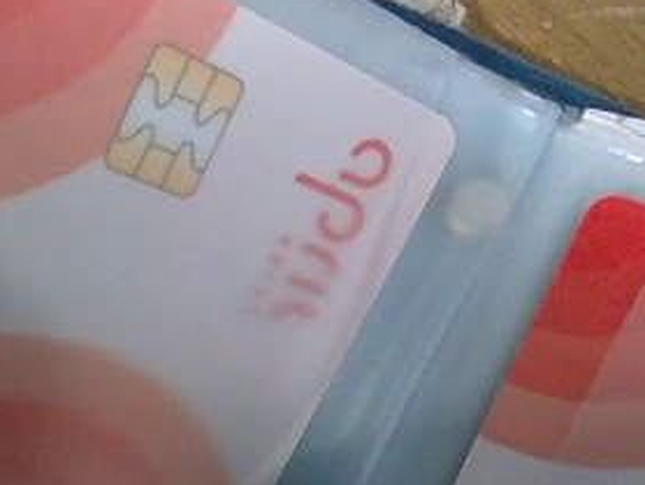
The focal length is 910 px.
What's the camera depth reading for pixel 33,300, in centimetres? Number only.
9.2
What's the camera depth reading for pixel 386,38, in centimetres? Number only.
8.9
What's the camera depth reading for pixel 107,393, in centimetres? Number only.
9.3
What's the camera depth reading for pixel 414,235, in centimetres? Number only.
9.0
